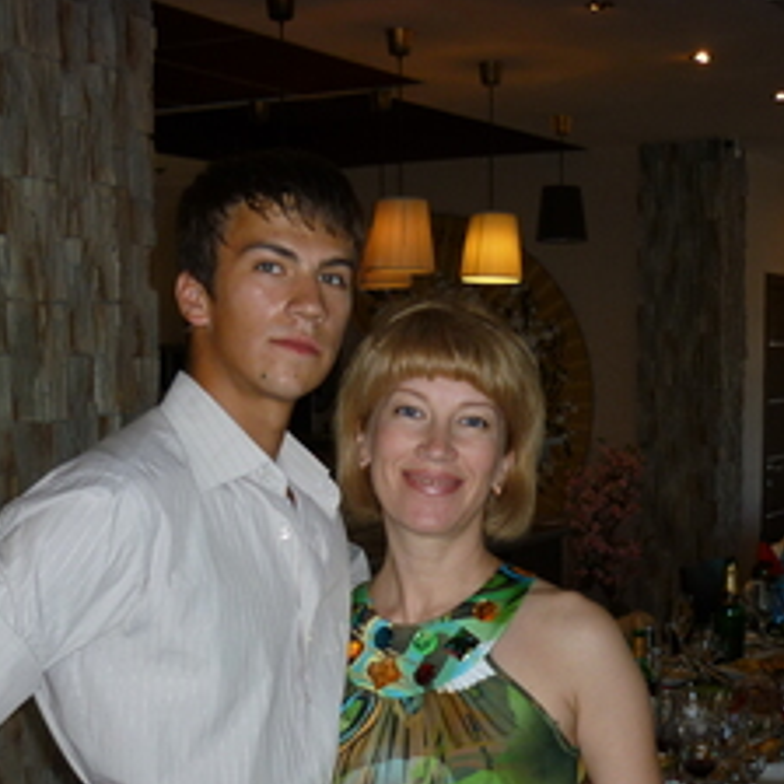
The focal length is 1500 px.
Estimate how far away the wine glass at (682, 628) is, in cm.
448.0
